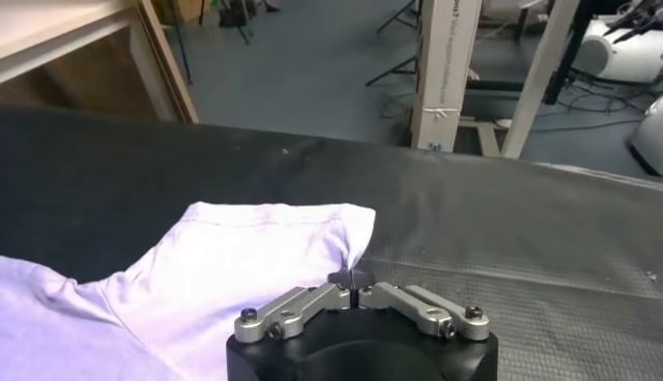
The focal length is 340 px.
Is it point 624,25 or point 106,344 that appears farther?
point 624,25

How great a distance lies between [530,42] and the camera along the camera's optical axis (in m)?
2.576

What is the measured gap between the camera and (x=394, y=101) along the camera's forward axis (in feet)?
6.696

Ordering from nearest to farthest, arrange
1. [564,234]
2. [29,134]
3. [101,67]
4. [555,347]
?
[555,347]
[564,234]
[29,134]
[101,67]

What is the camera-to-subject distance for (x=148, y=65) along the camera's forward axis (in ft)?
3.357

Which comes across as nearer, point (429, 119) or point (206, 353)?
point (206, 353)

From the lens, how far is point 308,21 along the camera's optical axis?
128.72 inches

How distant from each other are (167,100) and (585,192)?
3.643 ft

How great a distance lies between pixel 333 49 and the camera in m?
2.708

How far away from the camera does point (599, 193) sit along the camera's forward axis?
26.9cm

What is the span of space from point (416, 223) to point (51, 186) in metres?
0.331

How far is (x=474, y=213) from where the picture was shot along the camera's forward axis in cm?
26.2

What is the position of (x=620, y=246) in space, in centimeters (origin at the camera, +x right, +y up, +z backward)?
(19.7, -3.5, -23.2)

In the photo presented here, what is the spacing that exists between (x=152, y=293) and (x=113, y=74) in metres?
1.045

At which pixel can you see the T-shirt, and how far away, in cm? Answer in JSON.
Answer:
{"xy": [239, 259], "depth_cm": 25.1}

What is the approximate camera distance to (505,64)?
2333 mm

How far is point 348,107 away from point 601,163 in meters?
1.290

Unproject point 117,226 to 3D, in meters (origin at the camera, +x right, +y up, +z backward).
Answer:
(-0.175, -0.024, -0.273)
